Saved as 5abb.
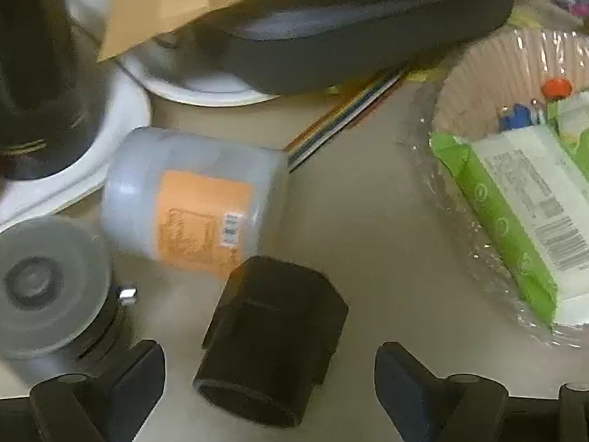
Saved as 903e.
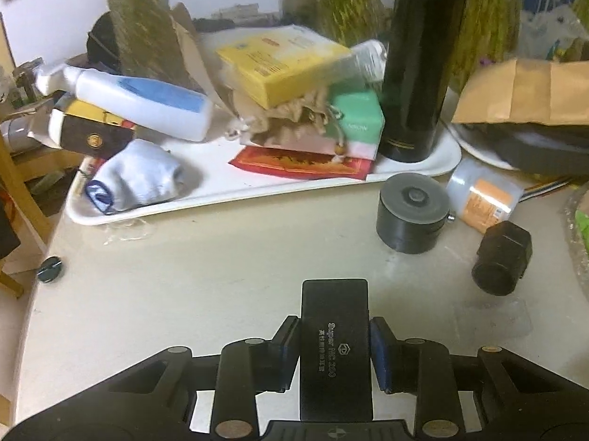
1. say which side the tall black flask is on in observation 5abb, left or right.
left
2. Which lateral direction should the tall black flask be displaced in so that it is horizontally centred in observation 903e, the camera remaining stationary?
left
